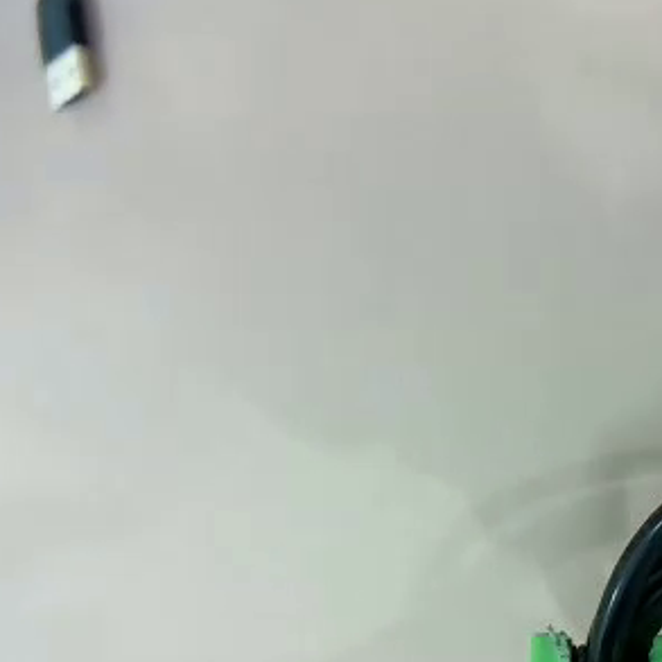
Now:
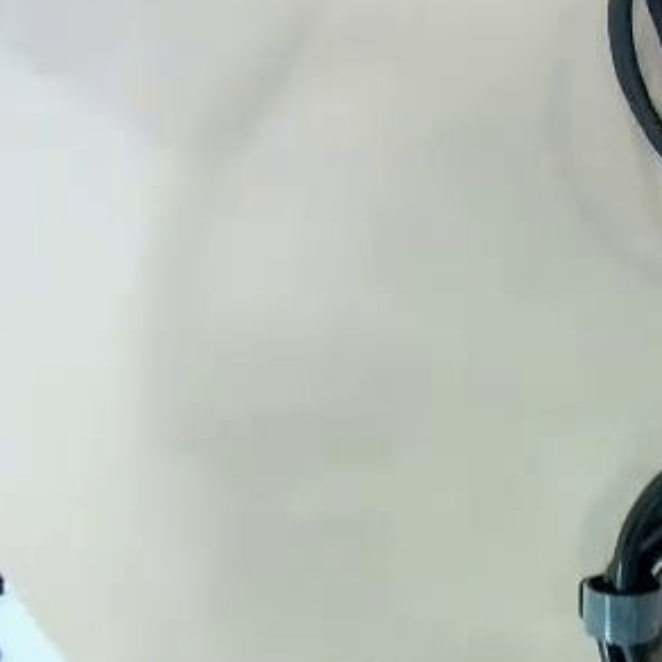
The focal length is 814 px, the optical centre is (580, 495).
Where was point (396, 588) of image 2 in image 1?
out of view
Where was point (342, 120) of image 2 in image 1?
out of view
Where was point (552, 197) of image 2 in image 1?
out of view
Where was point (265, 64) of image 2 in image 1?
out of view
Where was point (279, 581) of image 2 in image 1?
out of view
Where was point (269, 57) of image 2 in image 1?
out of view
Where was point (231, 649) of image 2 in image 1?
out of view
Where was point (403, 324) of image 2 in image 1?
out of view
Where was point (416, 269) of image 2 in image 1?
out of view
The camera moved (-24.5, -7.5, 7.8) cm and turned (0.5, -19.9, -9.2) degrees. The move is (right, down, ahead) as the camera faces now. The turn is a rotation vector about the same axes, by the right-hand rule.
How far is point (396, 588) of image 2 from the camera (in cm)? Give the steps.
In image 1: out of view, so can't triangulate
Depth by eye ≈ 25.1 cm
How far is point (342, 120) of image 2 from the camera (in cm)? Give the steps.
In image 1: out of view, so can't triangulate
Depth by eye ≈ 21.8 cm
